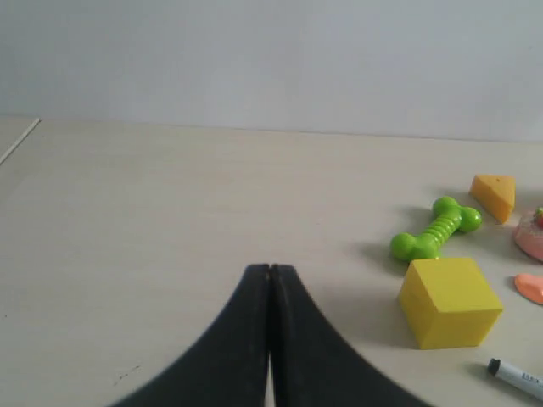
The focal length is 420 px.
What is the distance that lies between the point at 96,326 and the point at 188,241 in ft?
0.445

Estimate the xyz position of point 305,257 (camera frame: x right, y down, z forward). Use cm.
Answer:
(4.2, 8.5, 48.6)

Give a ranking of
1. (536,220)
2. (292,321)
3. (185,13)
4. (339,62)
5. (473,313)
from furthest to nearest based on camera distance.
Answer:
(339,62) → (185,13) → (536,220) → (473,313) → (292,321)

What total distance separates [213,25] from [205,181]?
0.741ft

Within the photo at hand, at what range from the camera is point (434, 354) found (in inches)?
15.58

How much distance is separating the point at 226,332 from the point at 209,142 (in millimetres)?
609

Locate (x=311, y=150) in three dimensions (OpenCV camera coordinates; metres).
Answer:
(0.067, -0.055, 0.670)

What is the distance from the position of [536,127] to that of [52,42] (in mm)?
781

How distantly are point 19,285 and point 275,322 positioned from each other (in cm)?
44.0

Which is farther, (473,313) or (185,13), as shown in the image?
(185,13)

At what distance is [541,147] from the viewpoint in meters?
0.708

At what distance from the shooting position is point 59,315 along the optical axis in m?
0.413

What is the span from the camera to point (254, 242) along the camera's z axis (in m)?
0.502

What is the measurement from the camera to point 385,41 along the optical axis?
61.5cm

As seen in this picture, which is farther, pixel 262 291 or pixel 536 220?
pixel 536 220

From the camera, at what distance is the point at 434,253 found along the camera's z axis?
46.6 centimetres

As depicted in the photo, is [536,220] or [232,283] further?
[536,220]

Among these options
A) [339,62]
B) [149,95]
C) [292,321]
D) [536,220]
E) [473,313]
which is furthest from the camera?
[149,95]

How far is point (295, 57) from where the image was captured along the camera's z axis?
2.075ft

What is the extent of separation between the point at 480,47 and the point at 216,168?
16.78 inches

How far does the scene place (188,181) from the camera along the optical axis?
1.936 ft

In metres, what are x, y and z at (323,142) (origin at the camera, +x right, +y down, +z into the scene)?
(0.089, -0.071, 0.693)

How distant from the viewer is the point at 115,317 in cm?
41.4
